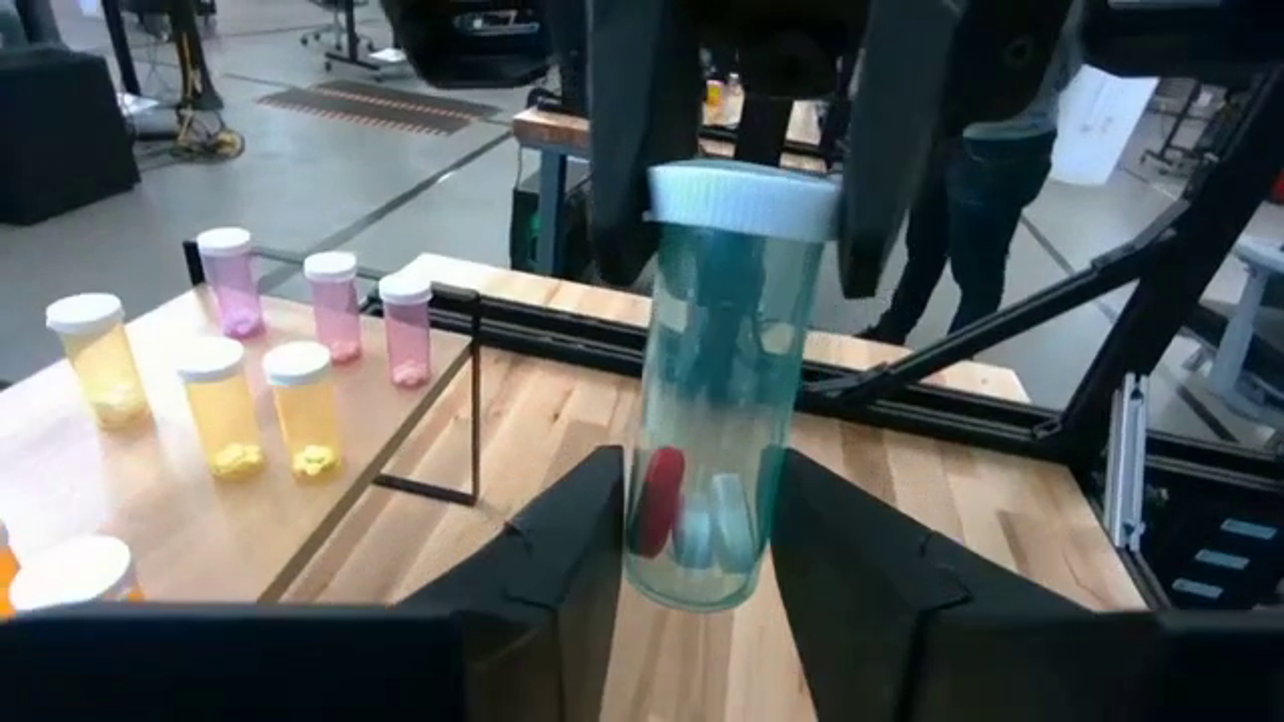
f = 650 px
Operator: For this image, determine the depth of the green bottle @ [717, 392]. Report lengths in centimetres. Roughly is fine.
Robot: About 9 cm
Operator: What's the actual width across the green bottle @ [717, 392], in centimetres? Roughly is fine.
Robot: About 2 cm
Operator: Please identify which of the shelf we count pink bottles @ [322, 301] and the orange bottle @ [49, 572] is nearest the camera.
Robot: The orange bottle
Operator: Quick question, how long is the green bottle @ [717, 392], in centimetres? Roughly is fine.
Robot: About 7 cm
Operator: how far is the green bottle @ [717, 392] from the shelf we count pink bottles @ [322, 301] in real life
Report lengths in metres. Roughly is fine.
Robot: About 0.33 m
